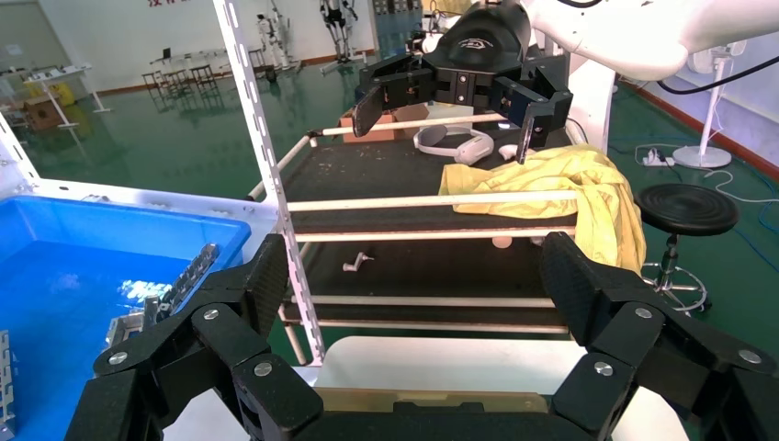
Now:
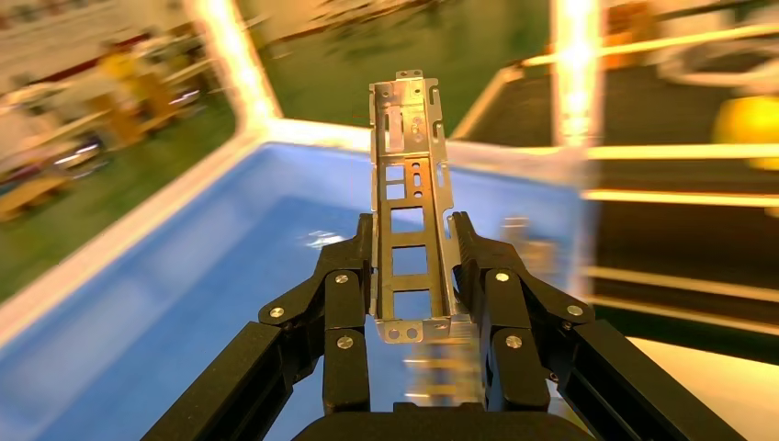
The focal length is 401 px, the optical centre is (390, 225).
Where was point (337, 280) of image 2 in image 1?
on the gripper
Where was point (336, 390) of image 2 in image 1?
on the gripper
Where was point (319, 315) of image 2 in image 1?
on the gripper
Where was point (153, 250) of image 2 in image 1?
out of view
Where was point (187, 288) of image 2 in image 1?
out of view
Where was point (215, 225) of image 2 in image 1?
out of view
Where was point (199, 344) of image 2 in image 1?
out of view
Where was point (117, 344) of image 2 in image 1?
out of view
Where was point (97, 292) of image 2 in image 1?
out of view
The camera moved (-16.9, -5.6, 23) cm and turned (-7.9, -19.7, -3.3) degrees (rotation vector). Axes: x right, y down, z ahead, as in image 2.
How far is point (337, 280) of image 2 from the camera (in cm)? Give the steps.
Match in image 1: it moves with the camera, so can't triangulate
Estimated depth ≈ 11.6 cm
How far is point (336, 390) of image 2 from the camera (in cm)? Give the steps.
Match in image 1: it moves with the camera, so can't triangulate
Estimated depth ≈ 8.1 cm
